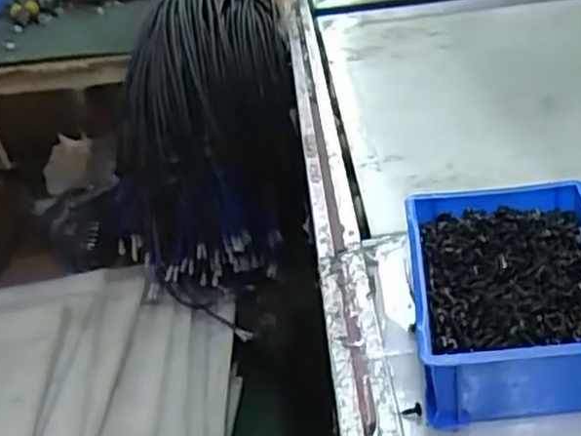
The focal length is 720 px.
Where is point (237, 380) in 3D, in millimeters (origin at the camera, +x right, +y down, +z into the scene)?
(-83, 281, 1274)

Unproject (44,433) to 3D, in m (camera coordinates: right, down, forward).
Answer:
(-0.299, 0.273, 0.979)

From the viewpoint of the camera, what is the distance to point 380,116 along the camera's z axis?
2.774ft

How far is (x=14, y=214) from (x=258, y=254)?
61.5cm

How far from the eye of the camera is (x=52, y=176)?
1.878 metres

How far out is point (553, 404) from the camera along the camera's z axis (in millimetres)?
432

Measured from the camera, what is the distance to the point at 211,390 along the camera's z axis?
41.85 inches

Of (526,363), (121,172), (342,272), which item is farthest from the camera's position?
(121,172)

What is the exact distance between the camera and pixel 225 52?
45.48 inches

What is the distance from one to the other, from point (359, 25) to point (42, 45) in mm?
511

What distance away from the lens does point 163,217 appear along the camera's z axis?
1.181 m

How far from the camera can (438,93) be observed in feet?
2.930

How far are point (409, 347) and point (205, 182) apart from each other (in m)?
0.657

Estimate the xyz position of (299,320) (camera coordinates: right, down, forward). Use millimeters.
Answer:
(24, 190, 1351)

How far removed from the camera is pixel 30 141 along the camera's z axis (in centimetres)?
188.0

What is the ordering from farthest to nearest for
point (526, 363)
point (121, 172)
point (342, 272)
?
point (121, 172)
point (342, 272)
point (526, 363)

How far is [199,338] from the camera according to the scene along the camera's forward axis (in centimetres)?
115.9

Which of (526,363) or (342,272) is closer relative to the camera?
(526,363)

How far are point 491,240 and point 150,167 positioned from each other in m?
0.767

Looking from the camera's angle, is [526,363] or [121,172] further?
[121,172]

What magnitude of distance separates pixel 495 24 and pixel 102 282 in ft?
2.434

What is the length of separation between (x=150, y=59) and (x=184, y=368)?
451 millimetres
